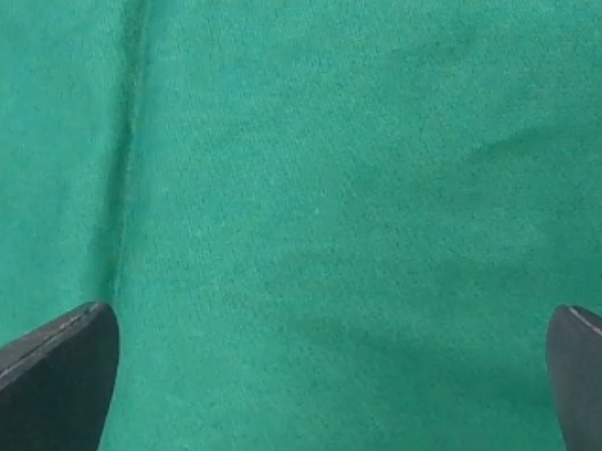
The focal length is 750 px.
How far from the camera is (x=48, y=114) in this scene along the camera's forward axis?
10.16 inches

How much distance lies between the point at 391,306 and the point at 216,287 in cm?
5.7

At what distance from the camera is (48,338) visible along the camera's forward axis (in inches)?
4.87

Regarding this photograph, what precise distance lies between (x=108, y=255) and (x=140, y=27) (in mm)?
77

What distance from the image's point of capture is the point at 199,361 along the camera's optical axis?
24.3 cm

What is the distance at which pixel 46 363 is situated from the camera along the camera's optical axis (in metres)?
0.117

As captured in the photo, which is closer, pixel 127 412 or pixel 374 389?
pixel 374 389

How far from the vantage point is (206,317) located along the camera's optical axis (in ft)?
0.794

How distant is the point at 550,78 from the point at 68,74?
0.157m

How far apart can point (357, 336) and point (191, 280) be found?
0.058 m

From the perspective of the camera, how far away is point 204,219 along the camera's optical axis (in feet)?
0.790

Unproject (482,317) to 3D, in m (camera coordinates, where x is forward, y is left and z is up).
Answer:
(0.213, -0.052, -0.027)

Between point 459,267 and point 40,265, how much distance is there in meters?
0.144

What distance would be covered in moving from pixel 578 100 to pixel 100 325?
0.459 feet

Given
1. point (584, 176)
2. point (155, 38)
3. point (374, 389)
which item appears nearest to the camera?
point (584, 176)

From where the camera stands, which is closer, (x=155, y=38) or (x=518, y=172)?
(x=518, y=172)

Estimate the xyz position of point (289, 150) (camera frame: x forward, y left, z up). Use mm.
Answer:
(231, 3, 23)

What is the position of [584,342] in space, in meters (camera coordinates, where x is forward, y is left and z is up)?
(0.124, -0.048, -0.020)

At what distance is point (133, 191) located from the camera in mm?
249

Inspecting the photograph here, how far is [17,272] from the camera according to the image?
0.265 m

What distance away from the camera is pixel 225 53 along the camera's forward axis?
0.237 meters

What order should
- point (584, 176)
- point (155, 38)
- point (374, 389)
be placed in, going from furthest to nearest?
point (155, 38)
point (374, 389)
point (584, 176)

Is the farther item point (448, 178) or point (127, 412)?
point (127, 412)
